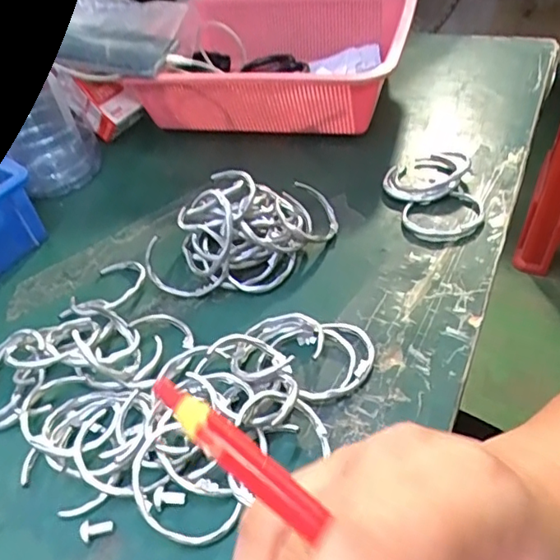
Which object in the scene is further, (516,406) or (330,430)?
(516,406)

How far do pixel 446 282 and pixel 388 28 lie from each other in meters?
0.306

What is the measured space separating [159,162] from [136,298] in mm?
195

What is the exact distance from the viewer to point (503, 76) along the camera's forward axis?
586mm

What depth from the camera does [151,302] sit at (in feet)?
1.462

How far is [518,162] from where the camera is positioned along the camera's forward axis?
0.506 m

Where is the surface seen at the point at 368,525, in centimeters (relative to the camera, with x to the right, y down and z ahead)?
(1.9, 5.1, 11.8)

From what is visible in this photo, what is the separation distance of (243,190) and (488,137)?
244 mm

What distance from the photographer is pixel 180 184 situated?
1.774 feet

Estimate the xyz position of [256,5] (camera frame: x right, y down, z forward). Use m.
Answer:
(-0.026, -0.311, 0.635)

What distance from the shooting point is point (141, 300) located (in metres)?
0.448

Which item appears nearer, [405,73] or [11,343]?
[11,343]

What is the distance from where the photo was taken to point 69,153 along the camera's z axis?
582mm

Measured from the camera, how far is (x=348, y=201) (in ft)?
1.623

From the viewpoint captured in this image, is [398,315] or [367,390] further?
[398,315]

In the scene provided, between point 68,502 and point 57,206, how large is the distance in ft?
1.044

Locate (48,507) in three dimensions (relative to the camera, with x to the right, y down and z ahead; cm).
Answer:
(-13.8, 13.5, 33.6)

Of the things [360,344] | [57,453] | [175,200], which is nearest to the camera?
[57,453]

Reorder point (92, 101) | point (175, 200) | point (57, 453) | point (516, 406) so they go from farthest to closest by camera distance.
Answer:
point (516, 406) → point (92, 101) → point (175, 200) → point (57, 453)

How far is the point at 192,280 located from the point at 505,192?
0.276 m

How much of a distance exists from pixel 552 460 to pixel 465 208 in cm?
30.2

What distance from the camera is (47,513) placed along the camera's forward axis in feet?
1.095

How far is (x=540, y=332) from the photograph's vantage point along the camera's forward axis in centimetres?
127.9
